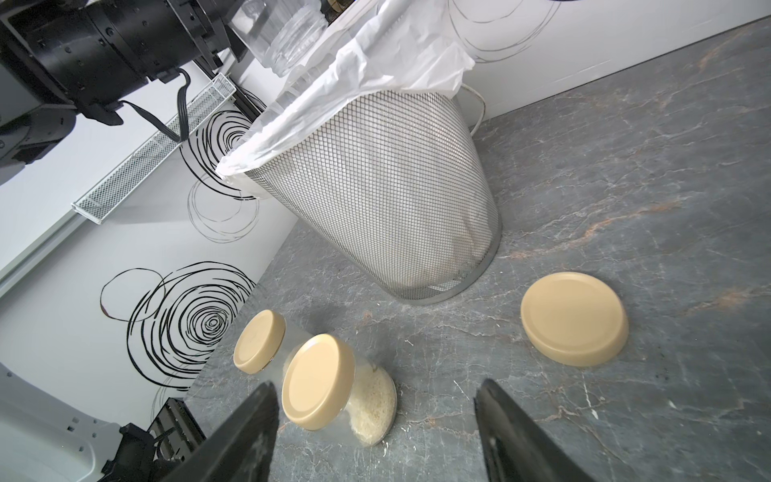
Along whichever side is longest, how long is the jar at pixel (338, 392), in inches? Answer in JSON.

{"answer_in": 5.1}

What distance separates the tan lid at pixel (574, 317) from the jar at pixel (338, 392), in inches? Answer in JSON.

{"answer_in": 9.1}

